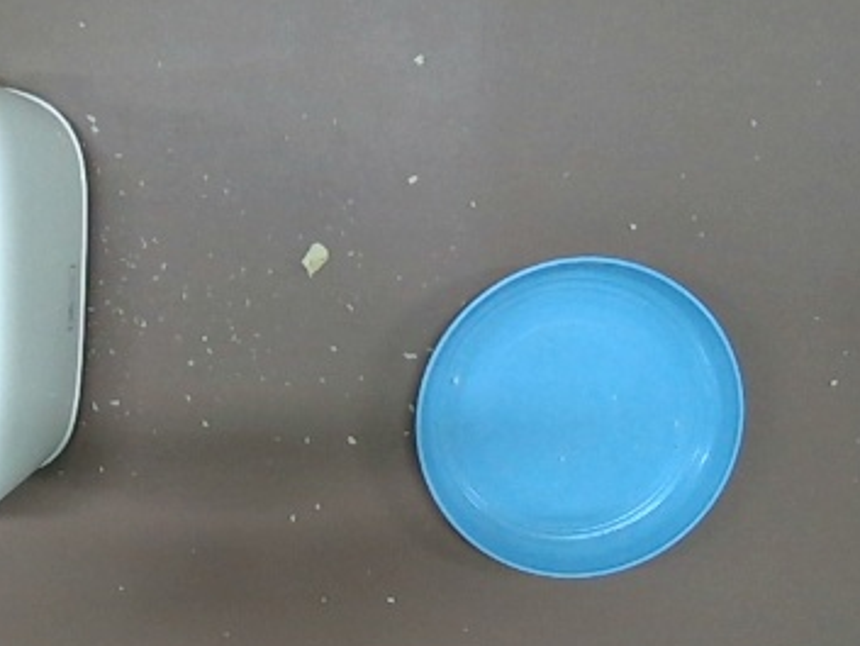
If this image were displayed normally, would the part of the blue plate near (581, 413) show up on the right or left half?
right
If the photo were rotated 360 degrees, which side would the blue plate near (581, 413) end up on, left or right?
right
